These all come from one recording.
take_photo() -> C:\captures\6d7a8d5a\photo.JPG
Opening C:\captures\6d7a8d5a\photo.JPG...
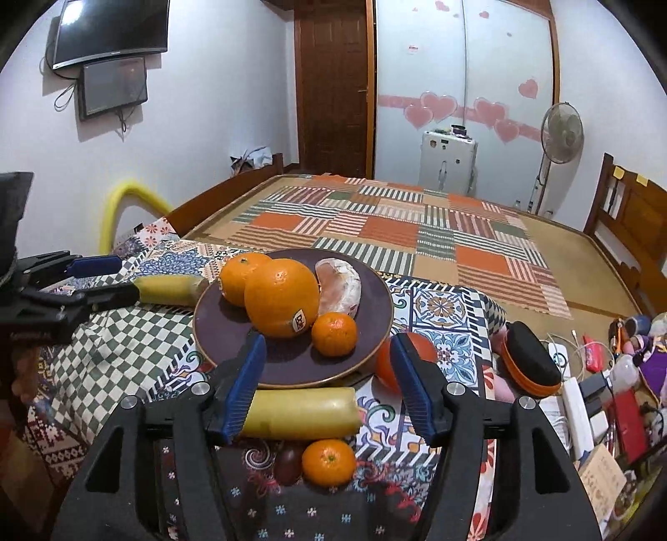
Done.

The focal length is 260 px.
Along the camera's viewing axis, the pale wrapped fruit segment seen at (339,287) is twenty-five centimetres out.
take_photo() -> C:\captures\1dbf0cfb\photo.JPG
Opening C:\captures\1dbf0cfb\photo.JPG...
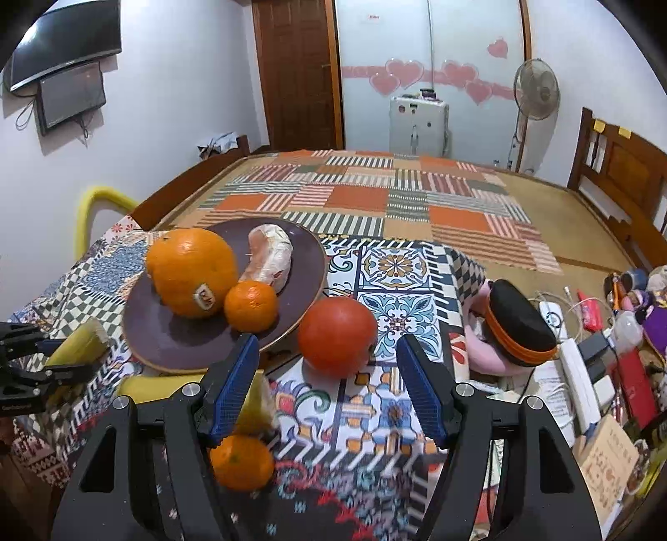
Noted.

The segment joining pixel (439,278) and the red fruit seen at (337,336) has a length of thirteen centimetres.
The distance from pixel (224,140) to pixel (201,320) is one hundred ninety centimetres.
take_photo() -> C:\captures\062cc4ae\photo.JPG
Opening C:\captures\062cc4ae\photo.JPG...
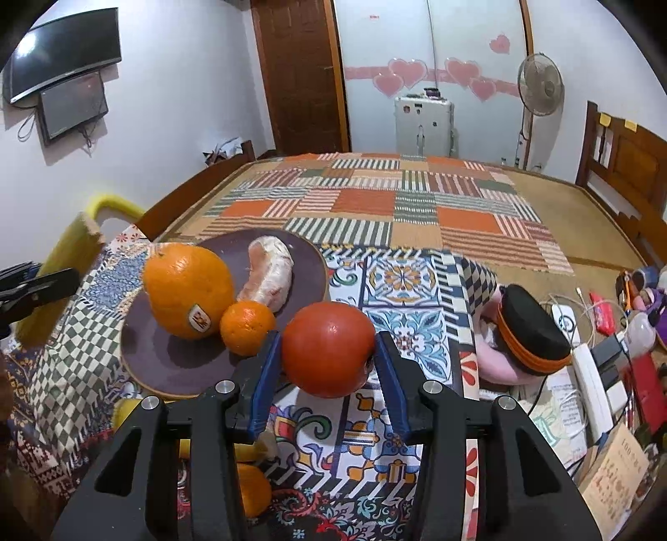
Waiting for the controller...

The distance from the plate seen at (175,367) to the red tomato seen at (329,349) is thirteen centimetres.
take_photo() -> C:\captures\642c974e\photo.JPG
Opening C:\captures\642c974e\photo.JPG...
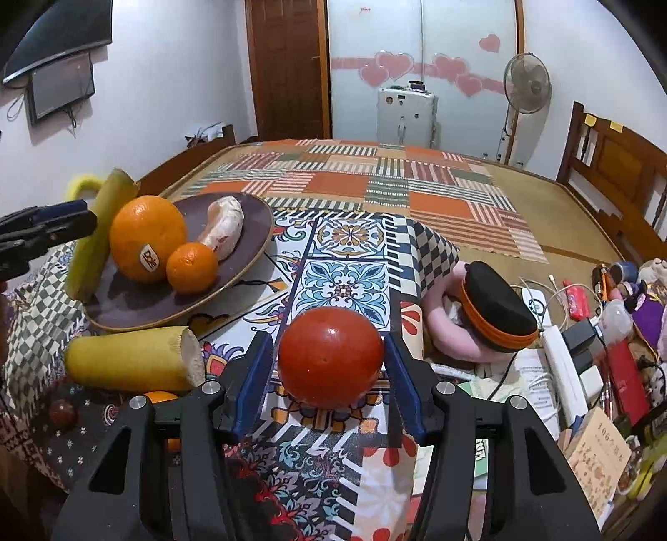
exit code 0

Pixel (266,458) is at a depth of ten centimetres.
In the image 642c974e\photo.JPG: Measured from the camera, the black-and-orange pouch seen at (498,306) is twenty-five centimetres away.
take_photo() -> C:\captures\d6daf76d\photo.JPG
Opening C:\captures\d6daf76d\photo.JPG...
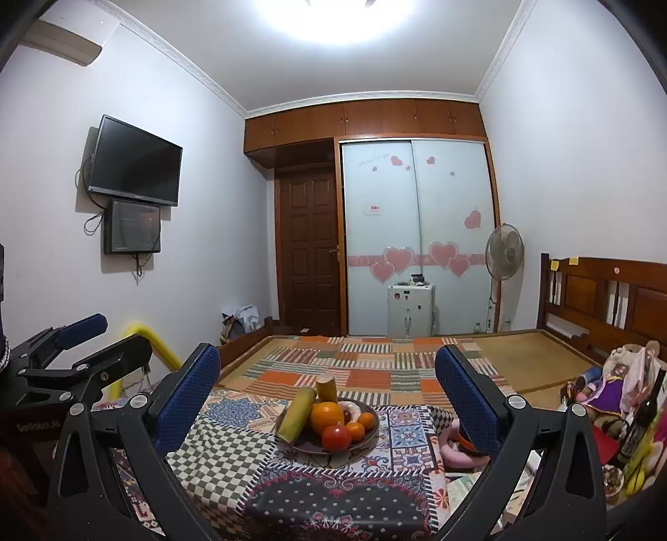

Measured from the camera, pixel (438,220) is two hundred fifteen centimetres away.
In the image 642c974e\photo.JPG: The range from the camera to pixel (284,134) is two hundred forty-five centimetres.
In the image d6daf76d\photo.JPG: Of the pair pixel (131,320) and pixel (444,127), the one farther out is pixel (444,127).
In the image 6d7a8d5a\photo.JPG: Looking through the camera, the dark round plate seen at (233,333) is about twenty-three centimetres away.
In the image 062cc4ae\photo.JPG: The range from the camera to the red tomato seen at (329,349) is ten centimetres.
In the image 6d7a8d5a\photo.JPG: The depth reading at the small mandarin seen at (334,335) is nineteen centimetres.
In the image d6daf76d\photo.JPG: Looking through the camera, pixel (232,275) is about two hundred thirty-four centimetres away.
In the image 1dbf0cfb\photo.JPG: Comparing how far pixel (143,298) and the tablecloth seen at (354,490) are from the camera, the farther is pixel (143,298).
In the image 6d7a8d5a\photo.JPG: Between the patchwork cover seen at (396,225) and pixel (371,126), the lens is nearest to the patchwork cover seen at (396,225).
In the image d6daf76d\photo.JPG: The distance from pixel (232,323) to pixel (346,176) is one hundred seventy centimetres.
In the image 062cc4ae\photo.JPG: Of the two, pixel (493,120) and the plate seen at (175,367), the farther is pixel (493,120).
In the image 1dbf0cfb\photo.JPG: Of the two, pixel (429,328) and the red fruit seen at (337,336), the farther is pixel (429,328).
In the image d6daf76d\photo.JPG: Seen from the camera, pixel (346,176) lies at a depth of two hundred thirty-two centimetres.
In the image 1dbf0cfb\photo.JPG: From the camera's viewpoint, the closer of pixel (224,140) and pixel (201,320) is pixel (201,320).
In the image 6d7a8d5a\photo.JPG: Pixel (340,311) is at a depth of twenty-three centimetres.
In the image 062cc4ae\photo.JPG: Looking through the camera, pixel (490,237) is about fifty-five centimetres away.
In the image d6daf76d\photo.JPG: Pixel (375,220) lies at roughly two hundred thirty centimetres from the camera.
